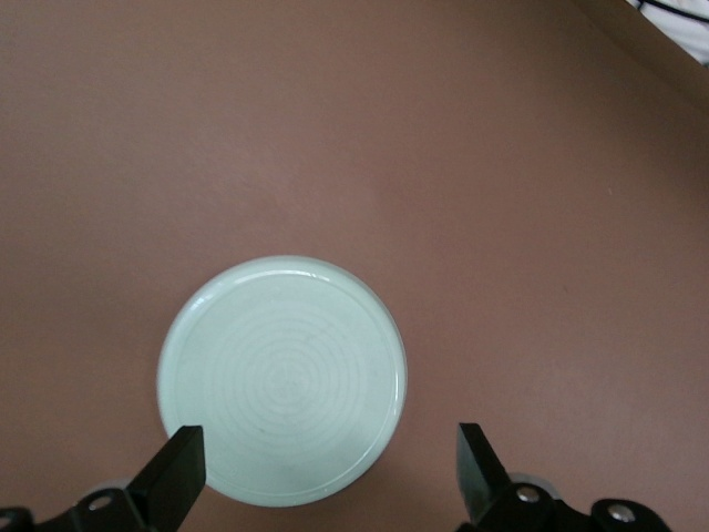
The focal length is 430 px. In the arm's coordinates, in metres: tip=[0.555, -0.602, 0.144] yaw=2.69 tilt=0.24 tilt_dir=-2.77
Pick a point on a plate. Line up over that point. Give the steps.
Plate: at (284, 359)
Where the gripper would land: (311, 376)
Gap right in the image ≈ -0.019 m
Gap up in the image ≈ 0.013 m
Image right, in the arm's axes = (cos(yaw), sin(yaw)) = (cos(2.69), sin(2.69)) = (-0.900, 0.436)
Image up, in the arm's axes = (-sin(yaw), cos(yaw)) = (-0.436, -0.900)
Move = gap right · image right + gap up · image up = -0.019 · (-0.900, 0.436) + 0.013 · (-0.436, -0.900) = (0.011, -0.020) m
New position = tip + move = (0.555, -0.602) + (0.011, -0.020) = (0.566, -0.622) m
Length of the move = √(0.011² + (-0.020)²) = 0.023 m
Lined up to begin with (within 0.02 m)? 0.023 ≥ 0.02, so no
